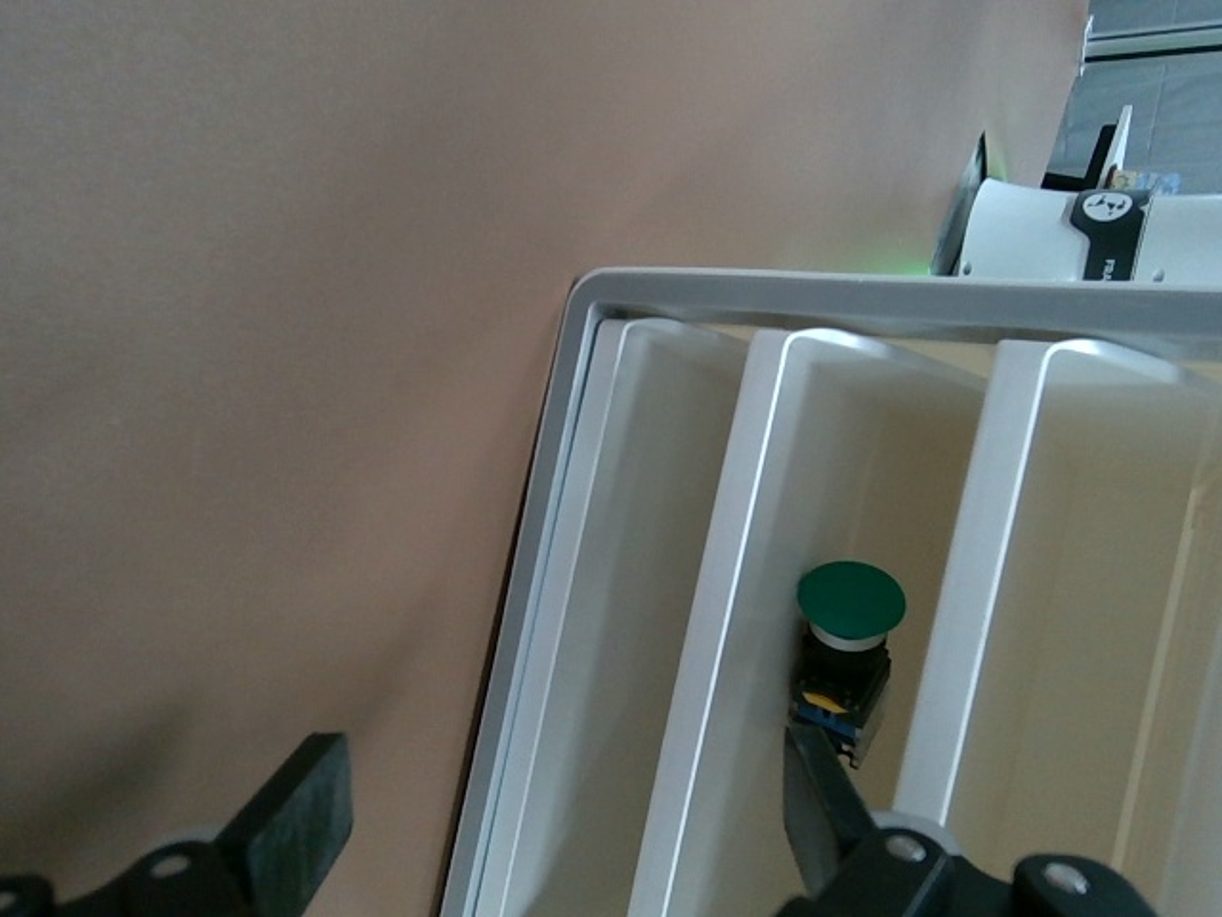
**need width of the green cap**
4cm

